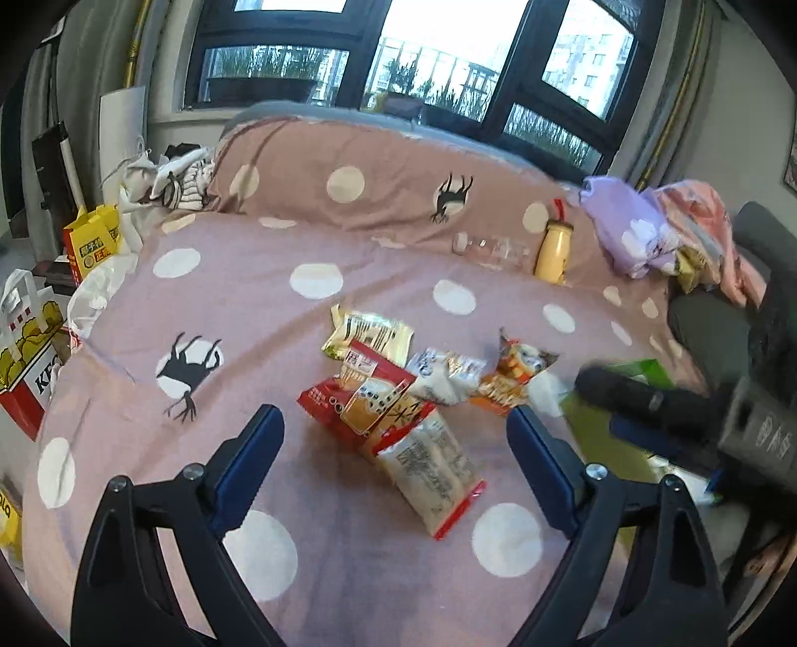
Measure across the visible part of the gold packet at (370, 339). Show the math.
Real size ≈ 7.6 cm
Edges: (334, 331), (408, 349)
Apparent size = √((408 - 334)² + (349 - 331)²) = 76 px
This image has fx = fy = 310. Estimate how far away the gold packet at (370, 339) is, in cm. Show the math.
Depth = focal length · real size / apparent size = 310 · 7.6 / 76 = 31.0 cm
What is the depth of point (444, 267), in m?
0.49
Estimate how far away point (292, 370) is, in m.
0.27
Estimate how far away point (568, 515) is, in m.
0.06
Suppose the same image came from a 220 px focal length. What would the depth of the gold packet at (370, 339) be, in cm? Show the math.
Depth = focal length · real size / apparent size = 220 · 7.6 / 76 = 22.0 cm
